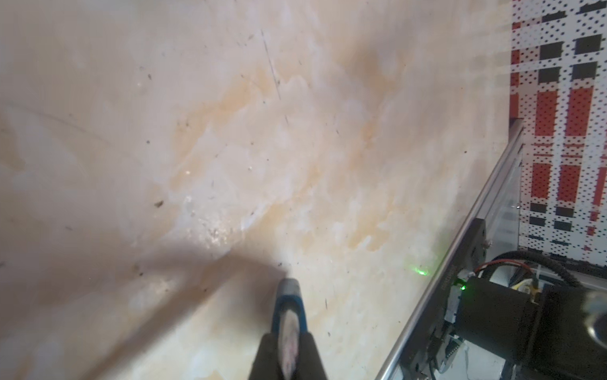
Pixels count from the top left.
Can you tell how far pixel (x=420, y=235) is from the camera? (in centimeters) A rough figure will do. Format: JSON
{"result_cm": 25}
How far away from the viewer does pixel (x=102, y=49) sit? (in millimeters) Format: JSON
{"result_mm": 74}
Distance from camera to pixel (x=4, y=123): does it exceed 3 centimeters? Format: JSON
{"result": true}
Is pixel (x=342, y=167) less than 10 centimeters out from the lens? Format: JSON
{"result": false}
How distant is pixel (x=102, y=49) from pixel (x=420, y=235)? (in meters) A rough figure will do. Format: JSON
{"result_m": 0.25}
